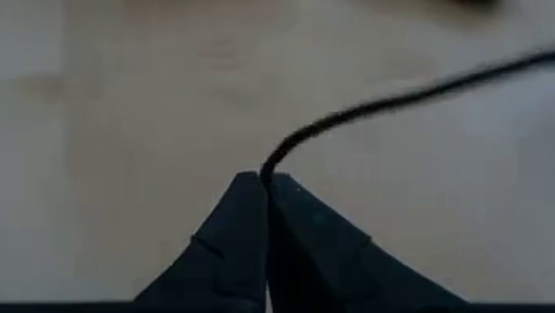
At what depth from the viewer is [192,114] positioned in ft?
0.53

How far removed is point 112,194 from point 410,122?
0.10 m

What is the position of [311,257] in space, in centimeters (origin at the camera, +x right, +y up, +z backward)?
(0.4, -1.3, -7.2)

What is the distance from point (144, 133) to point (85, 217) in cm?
3.2

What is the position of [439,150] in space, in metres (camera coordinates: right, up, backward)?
(0.049, 0.002, -0.168)

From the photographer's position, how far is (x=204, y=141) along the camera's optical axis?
15.8 centimetres

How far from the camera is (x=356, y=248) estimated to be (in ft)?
0.25

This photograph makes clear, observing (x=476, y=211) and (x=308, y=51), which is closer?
(x=476, y=211)

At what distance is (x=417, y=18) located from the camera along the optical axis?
201 mm

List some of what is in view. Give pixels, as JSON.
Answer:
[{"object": "wire", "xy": [531, 61]}]

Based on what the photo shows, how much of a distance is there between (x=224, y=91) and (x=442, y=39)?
85 mm

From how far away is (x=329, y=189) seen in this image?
0.15 metres

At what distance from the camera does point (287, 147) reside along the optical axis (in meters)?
0.16

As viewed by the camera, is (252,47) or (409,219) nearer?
(409,219)

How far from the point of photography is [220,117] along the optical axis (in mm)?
163

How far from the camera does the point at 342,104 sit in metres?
0.17

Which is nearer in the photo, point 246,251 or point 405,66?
point 246,251

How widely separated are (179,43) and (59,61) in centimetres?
4.2
